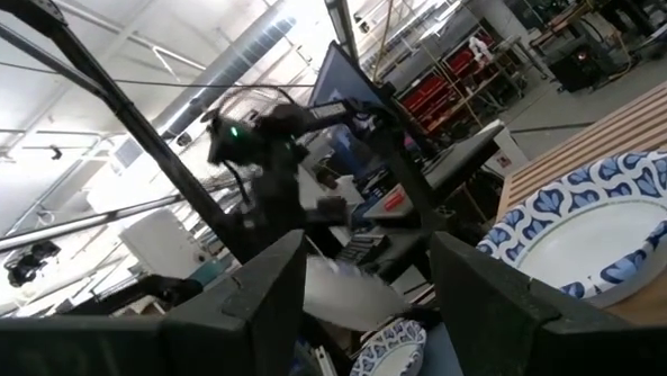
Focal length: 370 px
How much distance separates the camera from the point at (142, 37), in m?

3.425m

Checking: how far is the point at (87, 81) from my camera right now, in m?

0.804m

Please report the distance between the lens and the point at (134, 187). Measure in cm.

481.2cm

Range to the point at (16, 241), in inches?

141.2in

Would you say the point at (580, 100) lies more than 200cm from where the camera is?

yep

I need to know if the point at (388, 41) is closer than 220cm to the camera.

nope

